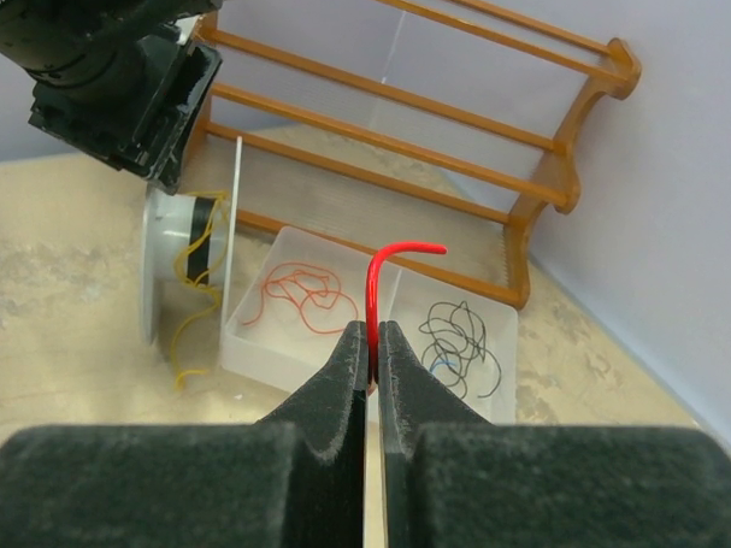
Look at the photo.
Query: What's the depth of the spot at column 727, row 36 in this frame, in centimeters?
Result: 53.0
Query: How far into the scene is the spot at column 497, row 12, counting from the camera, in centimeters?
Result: 59.2
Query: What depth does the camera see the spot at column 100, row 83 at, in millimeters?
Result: 297
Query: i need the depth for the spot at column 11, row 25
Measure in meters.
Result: 0.237
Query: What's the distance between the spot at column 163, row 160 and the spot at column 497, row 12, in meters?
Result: 0.436
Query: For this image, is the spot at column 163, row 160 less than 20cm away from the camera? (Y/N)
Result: N.
